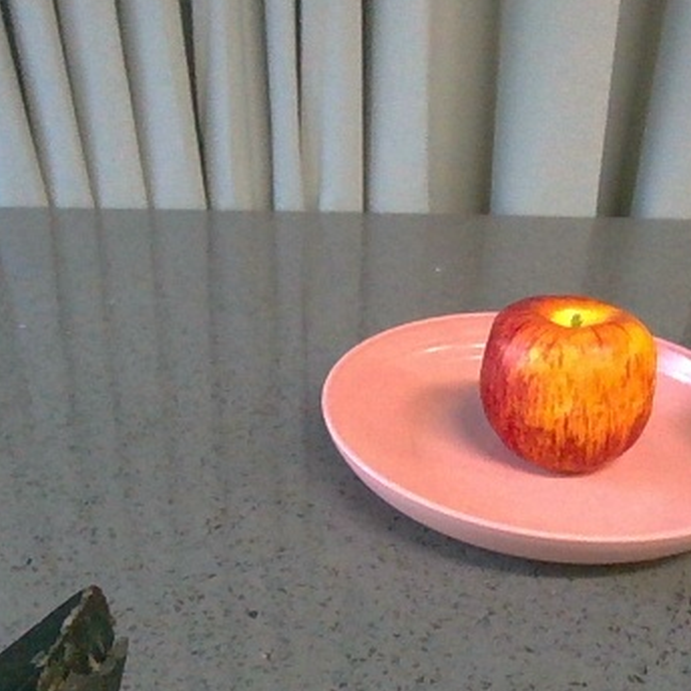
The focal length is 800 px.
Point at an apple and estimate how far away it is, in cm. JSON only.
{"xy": [567, 382], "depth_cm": 30.2}
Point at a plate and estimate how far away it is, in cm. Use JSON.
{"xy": [412, 440], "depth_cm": 35.9}
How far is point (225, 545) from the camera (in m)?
0.299
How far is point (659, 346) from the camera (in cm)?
39.5
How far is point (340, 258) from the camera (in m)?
0.605
